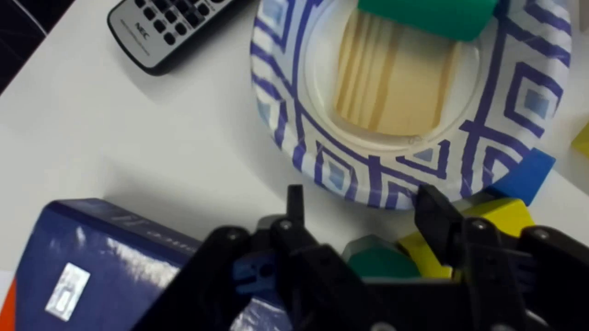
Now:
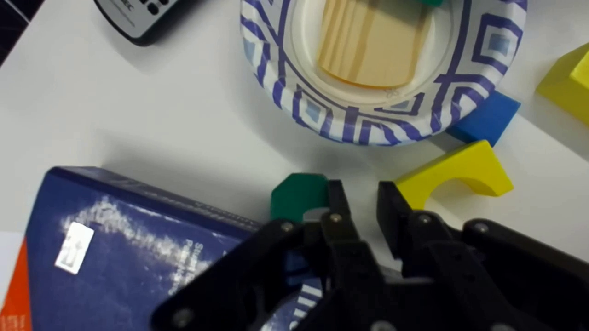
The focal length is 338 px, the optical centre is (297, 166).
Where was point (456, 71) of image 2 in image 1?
[485, 123]
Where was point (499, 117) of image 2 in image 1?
[533, 175]
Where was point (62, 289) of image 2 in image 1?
out of view
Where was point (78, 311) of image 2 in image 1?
out of view
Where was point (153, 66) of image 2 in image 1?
[166, 96]
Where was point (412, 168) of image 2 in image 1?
hidden
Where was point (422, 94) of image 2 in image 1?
[447, 143]
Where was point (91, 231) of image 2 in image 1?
[87, 273]
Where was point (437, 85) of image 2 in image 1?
[464, 135]
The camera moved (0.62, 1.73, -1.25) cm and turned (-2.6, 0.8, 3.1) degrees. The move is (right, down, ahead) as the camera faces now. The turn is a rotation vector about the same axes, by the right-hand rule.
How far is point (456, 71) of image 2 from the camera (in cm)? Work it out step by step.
Same point in image 1: (485, 123)
Lens distortion: small
With the camera's turn undone = (485, 123) rotated by (2.6, -0.8, -3.1) degrees = (477, 98)
Parallax in y = 98 − 71 = 27 px
Pixels from centre = 98 − 166 = -68 px
Depth = (focal length × move down − pixels from centre × move ahead) ÷ parallax = (338 × 1.73 − (-68) × (-1.25)) ÷ 27 = (584.74 − 85) ÷ 27 = 499.74 ÷ 27 = 18.5 cm
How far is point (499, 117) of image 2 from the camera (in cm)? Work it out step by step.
Same point in image 1: (533, 175)
Lens distortion: small
With the camera's turn undone = (533, 175) rotated by (2.6, -0.8, -3.1) degrees = (526, 147)
Parallax in y = 147 − 117 = 30 px
Pixels from centre = 147 − 166 = -19 px
Depth = (focal length × move down − pixels from centre × move ahead) ÷ parallax = (338 × 1.73 − (-19) × (-1.25)) ÷ 30 = (584.74 − 23.75) ÷ 30 = 560.99 ÷ 30 = 18.7 cm
